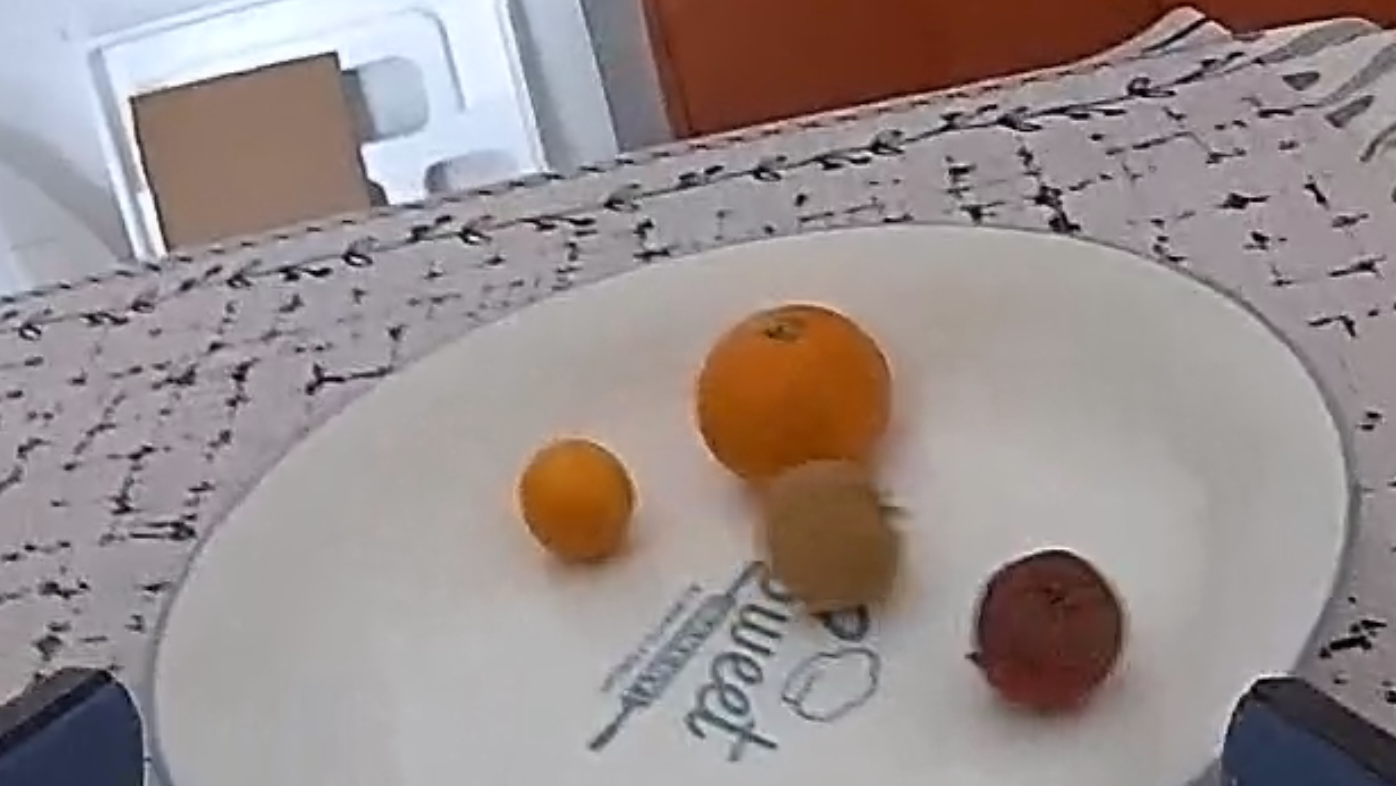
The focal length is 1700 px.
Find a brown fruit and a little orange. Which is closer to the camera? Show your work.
Brown fruit: at (1047, 621), depth ≈ 26.3 cm
Little orange: at (795, 385), depth ≈ 32.7 cm
Depths: 26.3 < 32.7
Closer: brown fruit
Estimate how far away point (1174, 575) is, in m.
0.273
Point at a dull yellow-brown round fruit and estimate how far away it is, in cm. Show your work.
Position in the image: (831, 539)
Edges: (826, 462), (838, 611)
Apparent size = √((838 - 826)² + (611 - 462)²) = 149 px
Real size ≈ 2.7 cm
Depth = focal length × real size / apparent size = 1700 × 2.7 / 149 = 30.8 cm
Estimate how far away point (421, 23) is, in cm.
173.9
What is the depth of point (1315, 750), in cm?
10.8
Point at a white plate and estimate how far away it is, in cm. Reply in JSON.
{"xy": [491, 764], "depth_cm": 28.9}
